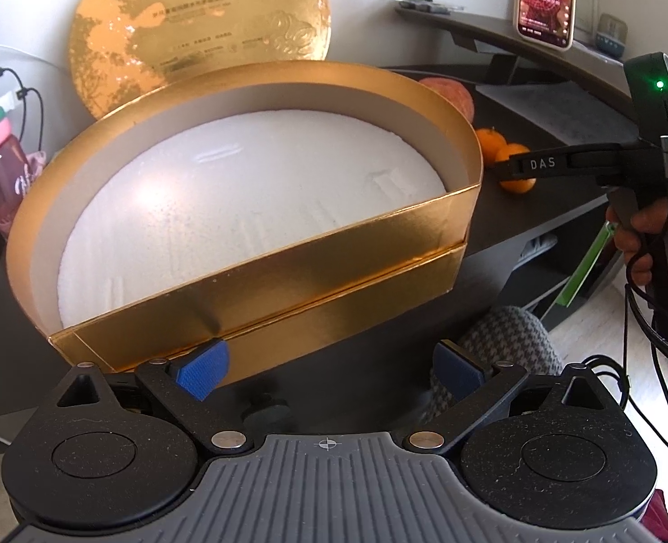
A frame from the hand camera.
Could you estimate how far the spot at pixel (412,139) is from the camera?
30.2 cm
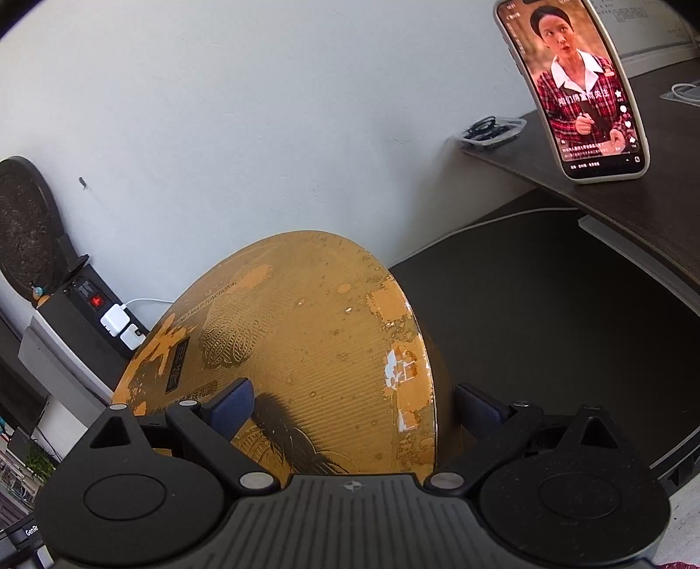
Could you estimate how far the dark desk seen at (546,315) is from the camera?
29.6 cm
